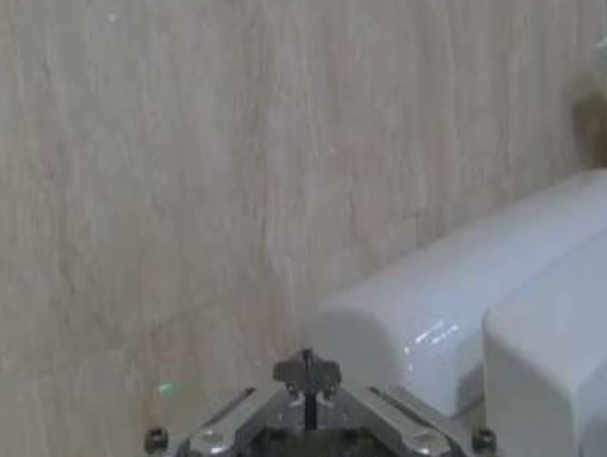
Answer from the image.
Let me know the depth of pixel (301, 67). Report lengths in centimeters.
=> about 49.9 cm
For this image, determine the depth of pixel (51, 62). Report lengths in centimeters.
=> about 37.2 cm
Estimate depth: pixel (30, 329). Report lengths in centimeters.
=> about 37.2 cm
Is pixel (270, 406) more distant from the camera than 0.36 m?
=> no
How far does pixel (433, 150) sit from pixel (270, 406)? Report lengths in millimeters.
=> about 506 mm
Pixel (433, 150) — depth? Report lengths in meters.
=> about 0.614 m
